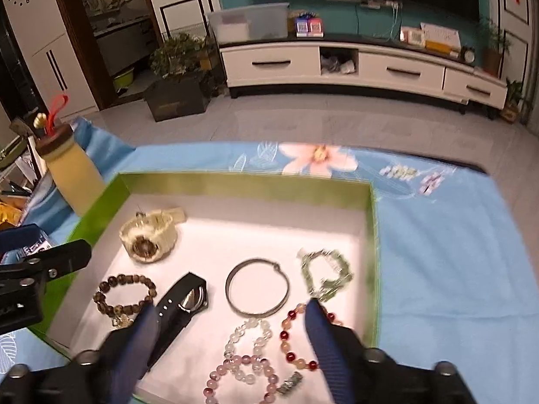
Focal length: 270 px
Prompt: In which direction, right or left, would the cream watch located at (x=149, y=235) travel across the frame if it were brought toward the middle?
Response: right

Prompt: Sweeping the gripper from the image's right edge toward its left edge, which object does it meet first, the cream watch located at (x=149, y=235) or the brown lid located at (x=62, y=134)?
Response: the cream watch

